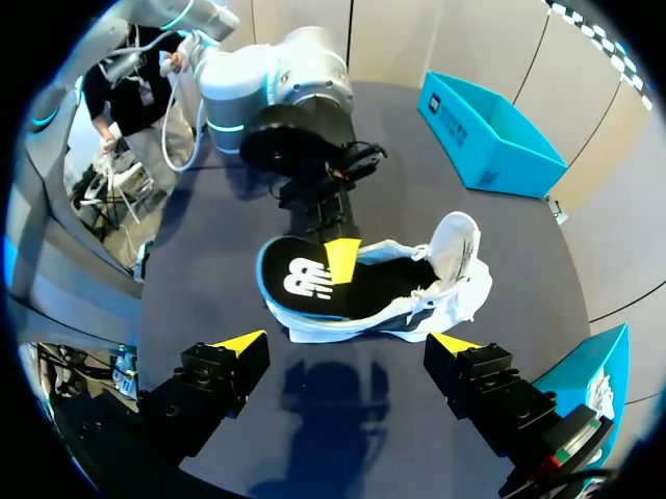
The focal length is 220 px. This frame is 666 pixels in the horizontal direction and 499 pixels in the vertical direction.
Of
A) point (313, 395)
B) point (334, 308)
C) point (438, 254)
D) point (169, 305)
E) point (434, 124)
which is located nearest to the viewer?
point (334, 308)

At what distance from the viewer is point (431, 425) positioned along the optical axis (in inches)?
8.41

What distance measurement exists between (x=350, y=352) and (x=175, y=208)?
0.43m

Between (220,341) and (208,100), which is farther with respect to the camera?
(220,341)

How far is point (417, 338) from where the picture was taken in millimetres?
260

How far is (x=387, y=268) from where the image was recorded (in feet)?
0.71

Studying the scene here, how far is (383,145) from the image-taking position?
0.44 m

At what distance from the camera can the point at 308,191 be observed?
0.20m

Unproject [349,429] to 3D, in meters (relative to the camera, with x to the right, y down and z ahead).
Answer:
(0.002, 0.220, 0.212)

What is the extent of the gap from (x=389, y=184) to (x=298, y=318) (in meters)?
0.30

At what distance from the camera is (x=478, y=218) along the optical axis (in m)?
0.37

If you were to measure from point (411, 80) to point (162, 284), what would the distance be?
1.89 meters

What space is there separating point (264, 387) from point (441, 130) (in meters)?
0.63

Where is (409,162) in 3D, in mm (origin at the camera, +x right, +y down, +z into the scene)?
(130, -195, 419)

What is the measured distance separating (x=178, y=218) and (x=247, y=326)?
267mm

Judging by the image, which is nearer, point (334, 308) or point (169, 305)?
point (334, 308)

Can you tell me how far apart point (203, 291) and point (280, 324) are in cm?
13.6

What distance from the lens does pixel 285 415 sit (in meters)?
0.21

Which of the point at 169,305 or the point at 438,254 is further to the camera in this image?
the point at 169,305

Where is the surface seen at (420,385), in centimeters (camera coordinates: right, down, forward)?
(9.7, 17.1, 24.1)

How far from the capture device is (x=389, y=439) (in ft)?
0.68

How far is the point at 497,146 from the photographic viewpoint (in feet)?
0.94

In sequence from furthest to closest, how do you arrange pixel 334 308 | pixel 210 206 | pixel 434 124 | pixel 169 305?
1. pixel 434 124
2. pixel 210 206
3. pixel 169 305
4. pixel 334 308
